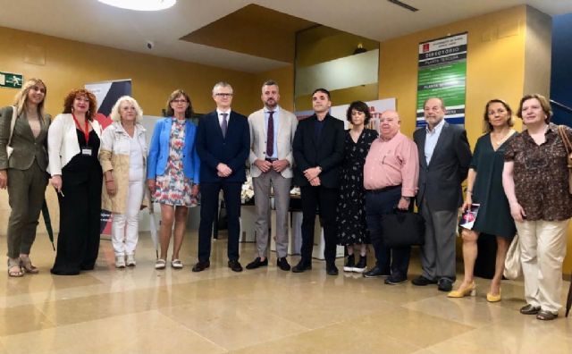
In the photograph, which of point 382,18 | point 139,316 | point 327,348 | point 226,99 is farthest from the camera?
point 382,18

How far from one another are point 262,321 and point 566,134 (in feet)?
7.18

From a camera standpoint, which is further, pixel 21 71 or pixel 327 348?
pixel 21 71

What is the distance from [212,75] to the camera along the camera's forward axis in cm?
806

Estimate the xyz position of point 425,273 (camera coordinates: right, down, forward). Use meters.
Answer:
(1.15, 0.80, 3.80)

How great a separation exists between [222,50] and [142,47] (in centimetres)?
120

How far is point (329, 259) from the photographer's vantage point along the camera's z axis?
4.09m

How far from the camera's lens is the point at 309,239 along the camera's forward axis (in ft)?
13.5

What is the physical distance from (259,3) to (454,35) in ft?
7.47

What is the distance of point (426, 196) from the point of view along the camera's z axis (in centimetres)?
367

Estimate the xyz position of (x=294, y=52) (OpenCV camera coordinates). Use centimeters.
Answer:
(14, -213, 787)

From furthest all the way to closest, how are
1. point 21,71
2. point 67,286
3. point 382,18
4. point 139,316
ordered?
point 21,71 > point 382,18 > point 67,286 > point 139,316

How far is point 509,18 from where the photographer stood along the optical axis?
487cm

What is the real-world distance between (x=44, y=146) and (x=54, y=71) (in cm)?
326

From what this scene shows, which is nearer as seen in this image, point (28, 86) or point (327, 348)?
point (327, 348)

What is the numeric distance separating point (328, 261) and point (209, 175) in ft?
4.23

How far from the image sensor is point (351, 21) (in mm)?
5492

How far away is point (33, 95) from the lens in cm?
369

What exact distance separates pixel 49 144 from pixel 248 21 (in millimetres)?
4362

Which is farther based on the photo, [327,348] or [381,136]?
[381,136]

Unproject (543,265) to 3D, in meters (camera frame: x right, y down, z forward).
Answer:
(1.62, 0.56, 2.89)

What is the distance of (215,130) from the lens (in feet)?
13.1

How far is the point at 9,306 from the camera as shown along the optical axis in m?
2.89
